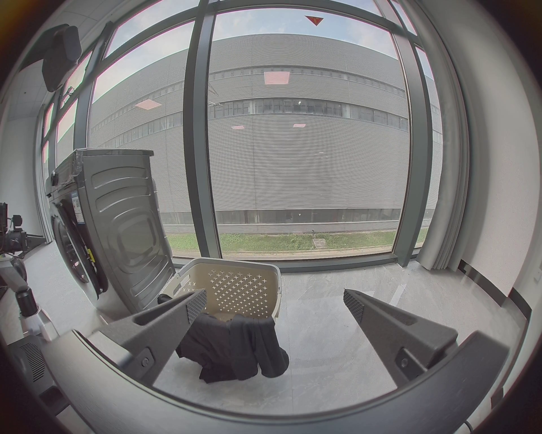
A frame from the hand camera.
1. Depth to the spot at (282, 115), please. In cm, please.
Close to 73.1cm.
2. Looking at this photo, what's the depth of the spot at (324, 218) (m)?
I'd say 0.938m.
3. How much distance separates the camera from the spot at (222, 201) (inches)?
The spot at (222, 201) sits about 35.6in away.
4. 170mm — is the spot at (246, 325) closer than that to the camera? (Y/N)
N
